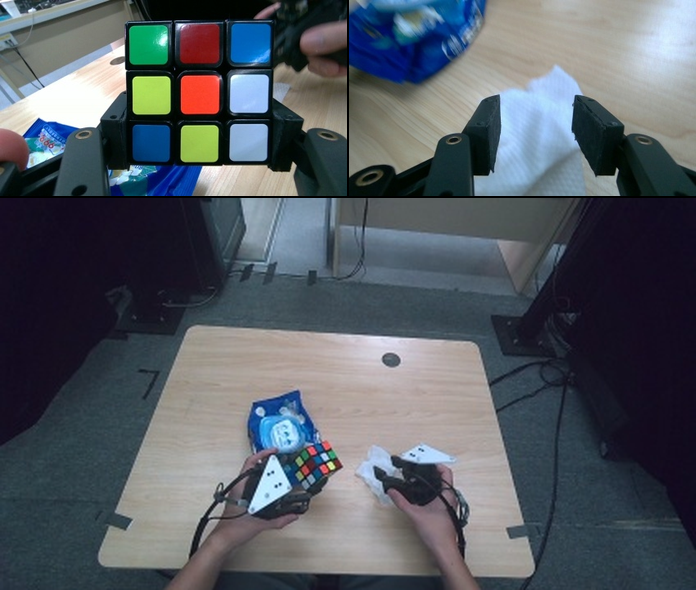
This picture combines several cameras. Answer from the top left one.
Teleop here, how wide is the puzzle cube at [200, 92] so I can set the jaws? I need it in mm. 64 millimeters
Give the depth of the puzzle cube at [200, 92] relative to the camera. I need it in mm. 78 millimeters
